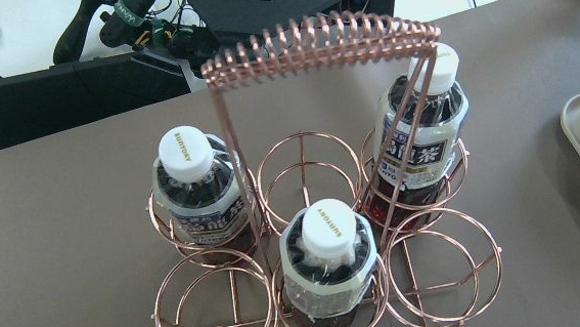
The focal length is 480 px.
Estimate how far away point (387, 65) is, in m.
0.565
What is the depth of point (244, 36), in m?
0.553
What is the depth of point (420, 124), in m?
0.314
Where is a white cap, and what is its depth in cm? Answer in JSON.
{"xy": [185, 149], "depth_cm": 29.0}
